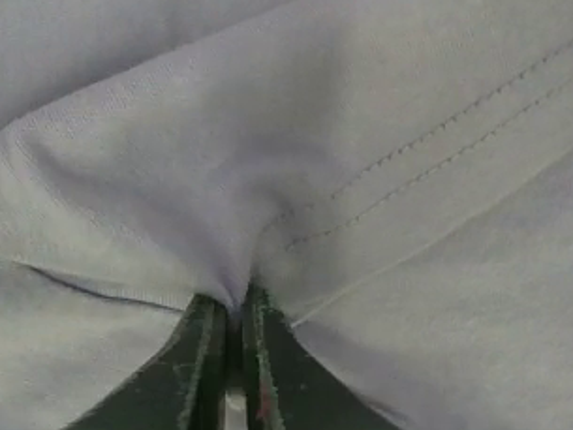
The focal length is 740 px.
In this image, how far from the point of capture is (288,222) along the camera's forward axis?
0.501 feet

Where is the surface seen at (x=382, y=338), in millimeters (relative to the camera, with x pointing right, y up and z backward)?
(20, -26, -159)

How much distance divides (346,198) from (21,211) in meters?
0.07

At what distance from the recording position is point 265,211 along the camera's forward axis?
151mm

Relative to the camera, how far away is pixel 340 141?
0.15m

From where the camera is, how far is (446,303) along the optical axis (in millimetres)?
157

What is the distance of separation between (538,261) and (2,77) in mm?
115

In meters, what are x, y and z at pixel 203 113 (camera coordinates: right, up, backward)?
(-0.016, 0.020, -0.143)

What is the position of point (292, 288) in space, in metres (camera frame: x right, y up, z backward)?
(0.001, -0.015, -0.155)

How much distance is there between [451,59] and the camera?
144mm

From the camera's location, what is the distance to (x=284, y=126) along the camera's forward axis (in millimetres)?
147

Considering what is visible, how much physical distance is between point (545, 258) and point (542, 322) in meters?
0.01

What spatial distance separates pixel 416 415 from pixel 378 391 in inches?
0.41

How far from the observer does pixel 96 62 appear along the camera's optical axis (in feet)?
0.47

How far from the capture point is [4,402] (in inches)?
6.29

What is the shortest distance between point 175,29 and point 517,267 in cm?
8.5

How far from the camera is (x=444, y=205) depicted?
0.15 metres
